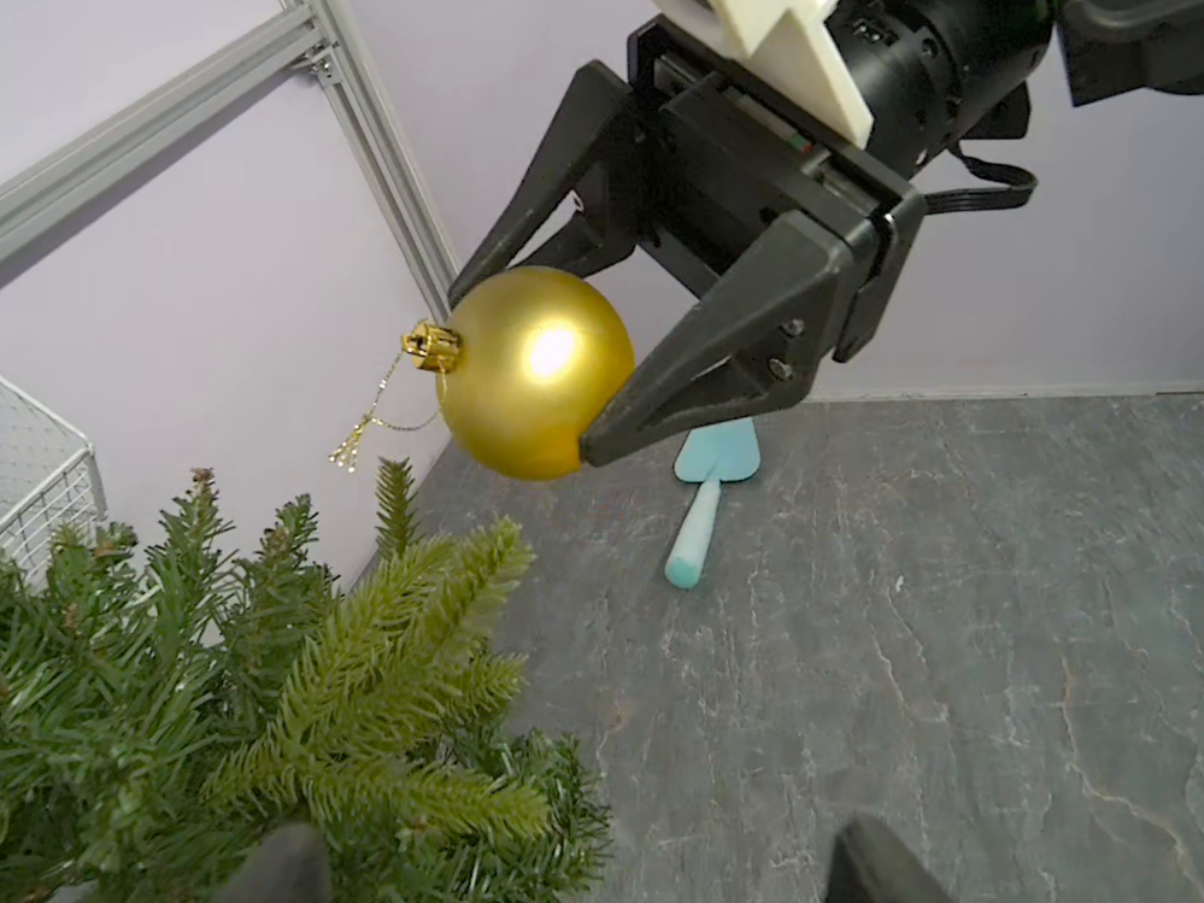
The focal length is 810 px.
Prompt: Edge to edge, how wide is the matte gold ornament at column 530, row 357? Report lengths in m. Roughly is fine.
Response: 0.05

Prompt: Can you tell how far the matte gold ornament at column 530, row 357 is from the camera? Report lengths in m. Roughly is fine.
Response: 0.21

